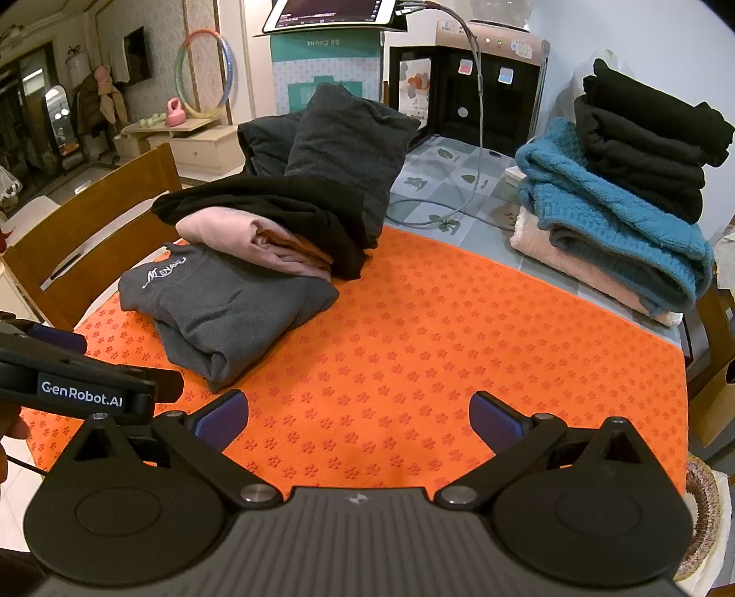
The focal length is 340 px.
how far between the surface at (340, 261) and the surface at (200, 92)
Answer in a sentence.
I get 3.210 m.

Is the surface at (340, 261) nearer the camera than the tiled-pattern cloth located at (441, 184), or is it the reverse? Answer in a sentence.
I'd say the surface at (340, 261).

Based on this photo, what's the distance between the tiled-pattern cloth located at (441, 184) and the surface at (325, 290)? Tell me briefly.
Best guess: 0.381 m.

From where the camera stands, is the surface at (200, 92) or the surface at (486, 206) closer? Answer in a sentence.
The surface at (486, 206) sits closer.

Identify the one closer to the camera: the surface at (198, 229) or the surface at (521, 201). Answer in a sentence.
The nearer one is the surface at (198, 229).

